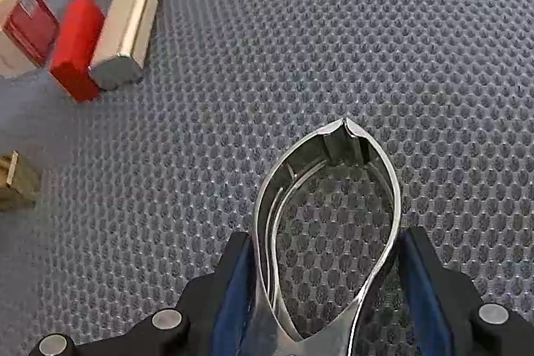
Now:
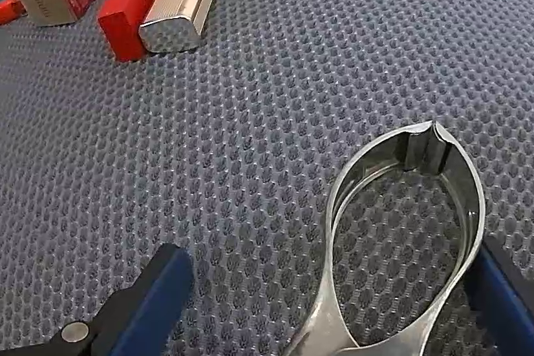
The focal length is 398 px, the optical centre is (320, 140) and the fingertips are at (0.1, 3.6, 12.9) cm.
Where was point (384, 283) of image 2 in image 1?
[320, 276]
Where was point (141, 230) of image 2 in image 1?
[114, 255]
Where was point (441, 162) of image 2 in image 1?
[363, 153]
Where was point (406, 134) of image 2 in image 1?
[319, 135]
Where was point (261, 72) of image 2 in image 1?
[198, 91]
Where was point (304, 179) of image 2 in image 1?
[242, 188]
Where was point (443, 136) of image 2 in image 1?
[353, 131]
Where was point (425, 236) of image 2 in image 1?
[355, 227]
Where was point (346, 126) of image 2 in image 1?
[277, 131]
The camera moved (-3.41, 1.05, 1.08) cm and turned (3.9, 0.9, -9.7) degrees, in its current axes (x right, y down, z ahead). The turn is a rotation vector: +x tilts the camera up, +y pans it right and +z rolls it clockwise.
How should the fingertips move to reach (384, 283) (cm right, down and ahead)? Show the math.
In image 1: (320, 276)
Lens distortion: small
Corrected for the turn = (320, 276) rotated by (-3.9, -0.9, 9.7) degrees = (288, 304)
Shift in x = 288 - 384 = -96 px
Pixels from centre = 288 - 320 = -32 px
Depth = (focal length · move right - pixels from centre · move ahead) / shift = (398 · (-3.41) - (-32) · 1.08) / (-96) = (-1357.18 - (-34.56)) / (-96) = -1322.62 / (-96) = 13.8 cm
Right of the camera ≈ 2.4 cm
Down from the camera ≈ 5.3 cm
From the fingertips = (right, down, depth) - fingertips = (2.4, 5.3, 13.8) - (0.1, 3.6, 12.9) = (2.3, 1.7, 0.9) cm
Between the fingers? no
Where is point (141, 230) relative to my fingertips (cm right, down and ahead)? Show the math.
In image 1: (114, 255)
Lens distortion: too large to triangulate
Depth by eye ≈ 14.5 cm
Right of the camera ≈ -7.2 cm
Down from the camera ≈ 3.6 cm
From the fingertips = (right, down, depth) - fingertips = (-7.2, 3.6, 14.5) - (0.1, 3.6, 12.9) = (-7.3, 0.0, 1.6) cm
Between the fingers? no
